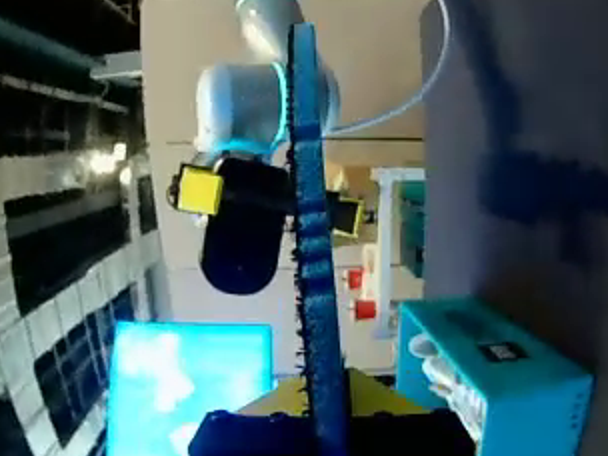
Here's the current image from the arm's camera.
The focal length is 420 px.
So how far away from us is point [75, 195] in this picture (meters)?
Somewhere near 6.34 m.
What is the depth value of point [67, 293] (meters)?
It's 6.02 m away.
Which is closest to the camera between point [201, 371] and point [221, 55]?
The closer one is point [201, 371].
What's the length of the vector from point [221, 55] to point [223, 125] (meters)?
Around 1.79 m, point to point.
